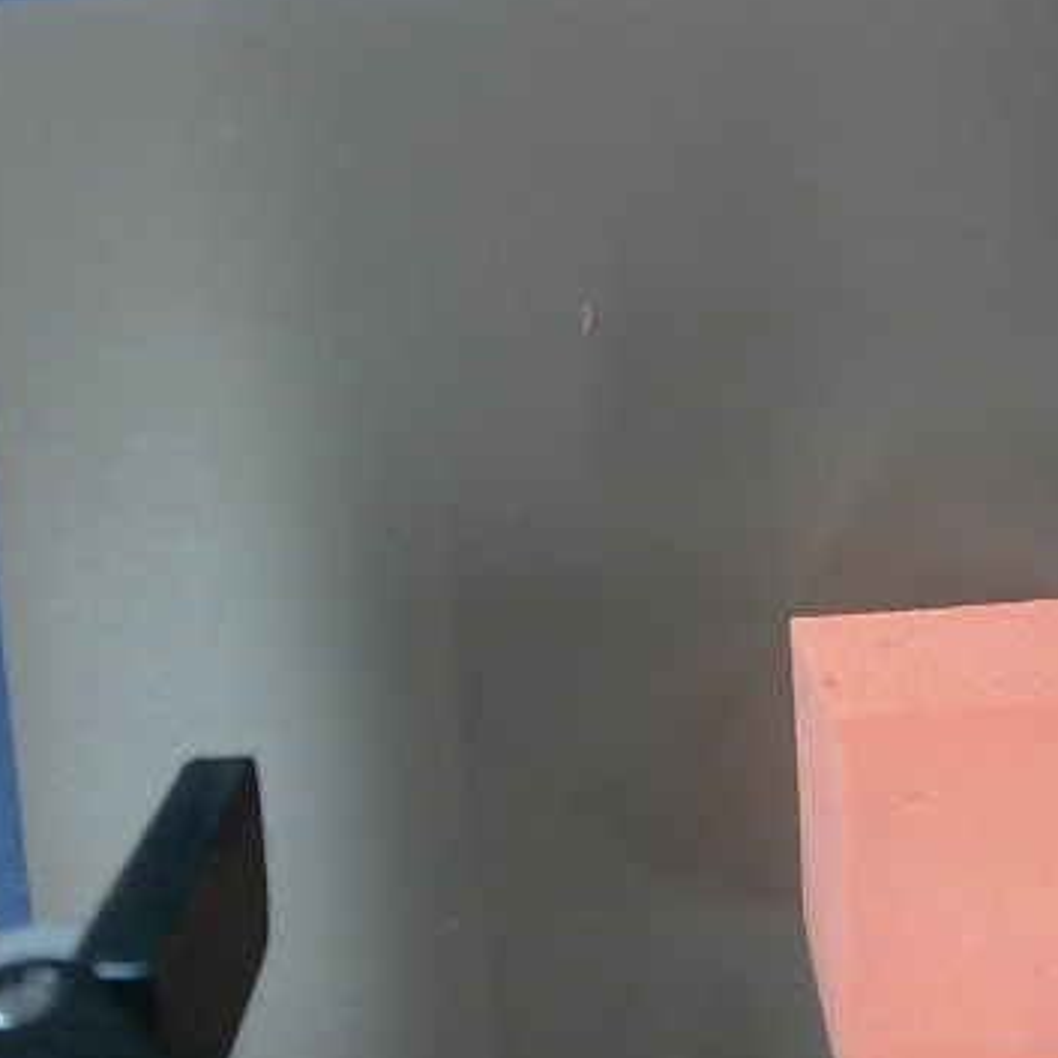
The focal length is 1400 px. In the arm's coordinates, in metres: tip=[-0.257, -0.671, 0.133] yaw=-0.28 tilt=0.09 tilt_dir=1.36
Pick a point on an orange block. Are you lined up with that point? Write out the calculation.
Orange block: at (963, 726)
Going straight down, the gripper lands at: (655, 580)
Gap right in the image ≈ 0.046 m
Gap up in the image ≈ -0.011 m
Image right, in the arm's axes = (cos(yaw), sin(yaw)) = (cos(-0.28), sin(-0.28)) = (0.961, -0.276)
Image up, in the arm's axes = (-sin(yaw), cos(yaw)) = (0.276, 0.961)
Move = gap right · image right + gap up · image up = 0.046 · (0.961, -0.276) + (-0.011) · (0.276, 0.961) = (0.041, -0.023) m
New position = tip + move = (-0.257, -0.671) + (0.041, -0.023) = (-0.216, -0.694) m
Distance to move = √(0.041² + (-0.023)²) = 0.047 m
Lined up (within 0.02 m)? 0.047 ≥ 0.02, so no
